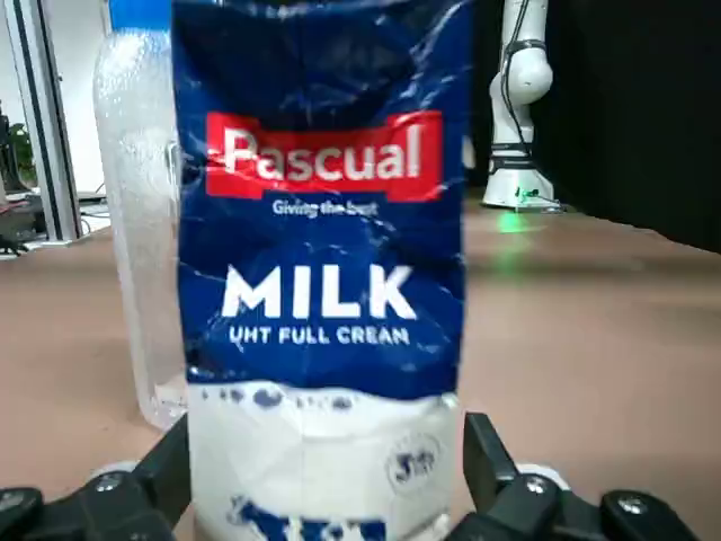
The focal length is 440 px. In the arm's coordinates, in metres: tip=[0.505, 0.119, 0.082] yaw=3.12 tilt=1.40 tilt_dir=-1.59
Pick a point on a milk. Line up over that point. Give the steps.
Milk: at (321, 272)
Where the gripper would land: below the image
Error right in the image ≈ 0.001 m
Error up in the image ≈ -0.049 m, after correcting for the viewing angle (in raw pixels, the point is above the landing spot)
Image right, in the arm's axes = (cos(yaw), sin(yaw)) = (cos(3.12), sin(3.12)) = (-1.000, 0.022)
Image up, in the arm's axes = (-sin(yaw), cos(yaw)) = (-0.022, -1.000)
Move = error right × image right + error up × image up = 0.001 × (-1.000, 0.022) + (-0.049) × (-0.022, -1.000) = (0.000, 0.049) m
Goal = tip + move = (0.505, 0.119) + (0.000, 0.049) = (0.505, 0.168) m
Length of the move = √(0.000² + 0.049²) = 0.049 m
Lined up before moving (within 0.02 m)? 0.049 ≥ 0.02, so no
